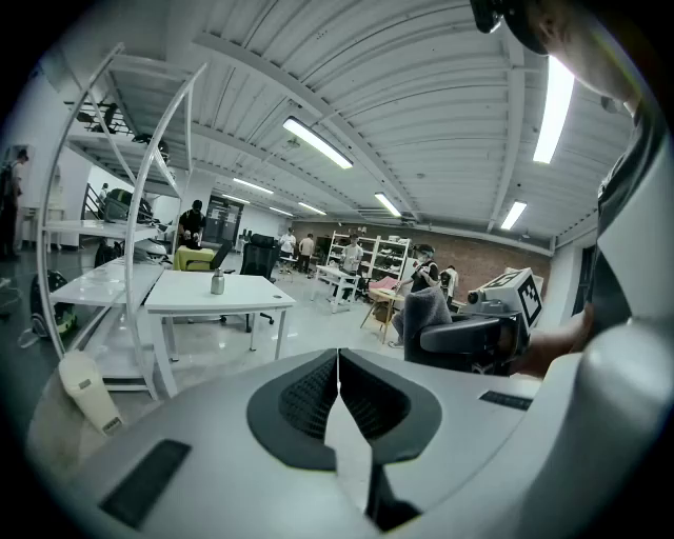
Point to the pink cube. I don't see the pink cube anywhere in the frame.
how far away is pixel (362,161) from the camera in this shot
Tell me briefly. The camera depth at pixel (362,161) is 7.5 ft.
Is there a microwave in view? no
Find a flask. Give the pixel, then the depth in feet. (217,280), 2.5 ft
